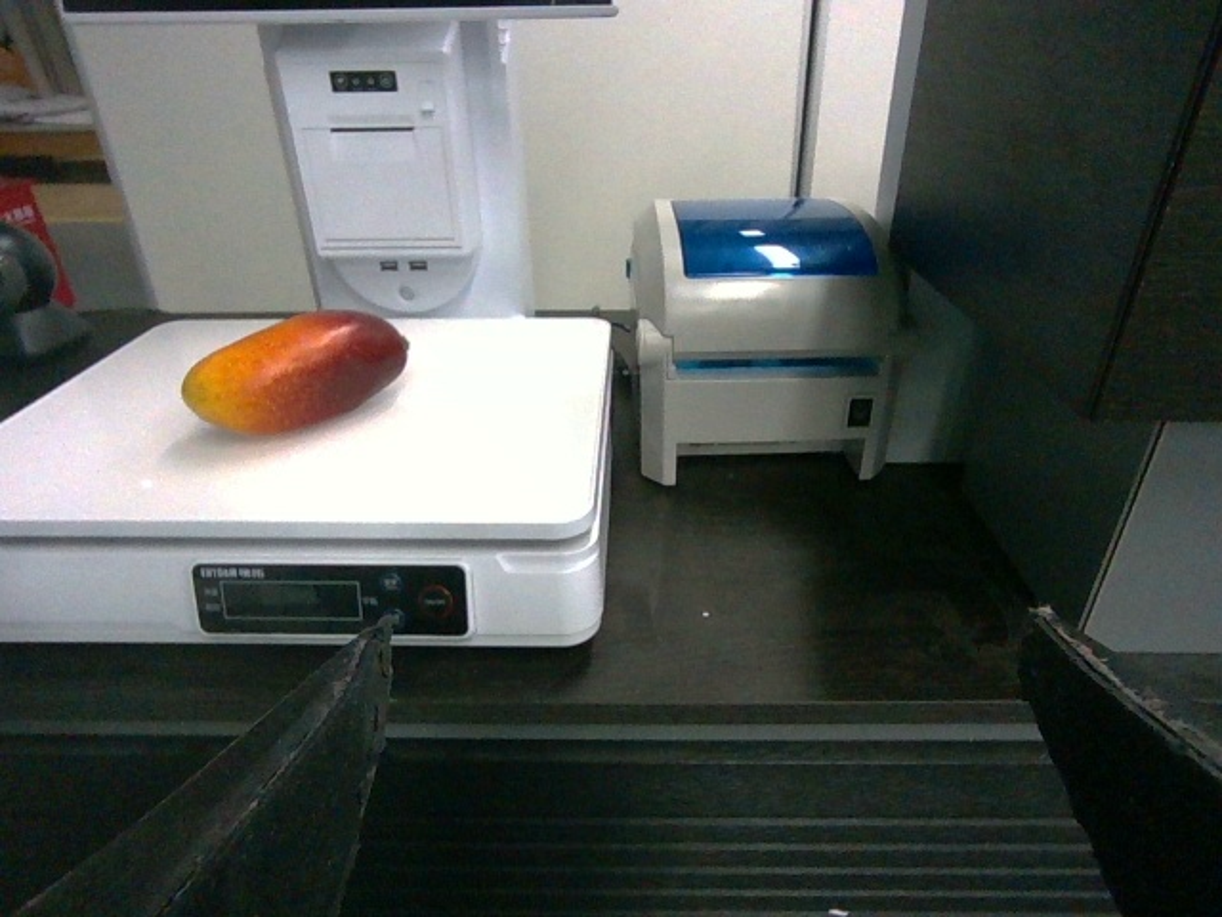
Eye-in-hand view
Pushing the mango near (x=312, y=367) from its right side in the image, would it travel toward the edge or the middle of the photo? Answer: the edge
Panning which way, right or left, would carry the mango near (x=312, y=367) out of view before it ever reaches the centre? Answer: right
